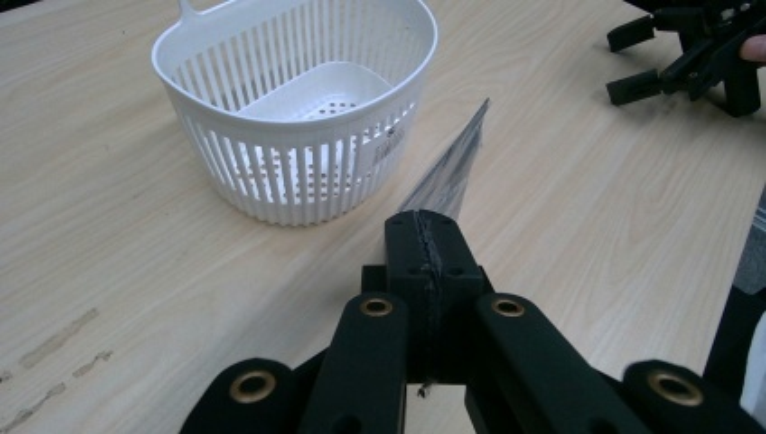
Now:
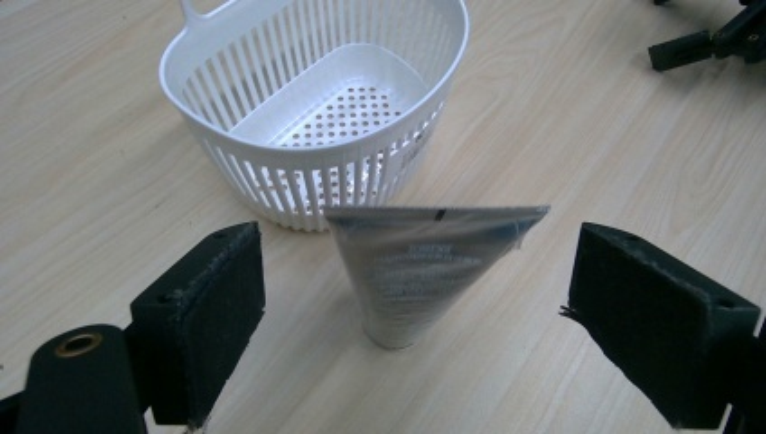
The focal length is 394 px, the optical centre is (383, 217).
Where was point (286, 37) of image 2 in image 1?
[273, 45]
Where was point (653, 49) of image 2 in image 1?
[610, 85]
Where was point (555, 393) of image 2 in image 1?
hidden
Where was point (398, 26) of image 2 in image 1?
[377, 45]
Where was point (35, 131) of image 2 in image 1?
[21, 123]
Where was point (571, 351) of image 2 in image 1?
hidden
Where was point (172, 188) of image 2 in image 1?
[152, 182]
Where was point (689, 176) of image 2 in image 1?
[645, 194]
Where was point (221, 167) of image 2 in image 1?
[202, 150]
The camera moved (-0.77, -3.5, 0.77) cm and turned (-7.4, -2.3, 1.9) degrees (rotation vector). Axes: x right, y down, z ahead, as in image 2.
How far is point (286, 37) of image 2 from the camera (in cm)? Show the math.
Match in image 1: (273, 45)
Lens distortion: small
With the camera's turn undone = (273, 45) rotated by (7.4, 2.3, -1.9) degrees = (276, -13)
Shift in y = -13 - 37 = -50 px
Pixels from centre = -13 - 217 = -230 px
Depth = (focal length · move down - pixels from centre · move ahead) / shift = (394 · (-3.5) - (-230) · 0.77) / (-50) = (-1379 - (-177.1)) / (-50) = -1201.9 / (-50) = 24.0 cm
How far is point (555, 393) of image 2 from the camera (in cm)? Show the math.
Match in image 1: hidden, so can't triangulate
Estimated depth ≈ 22.3 cm
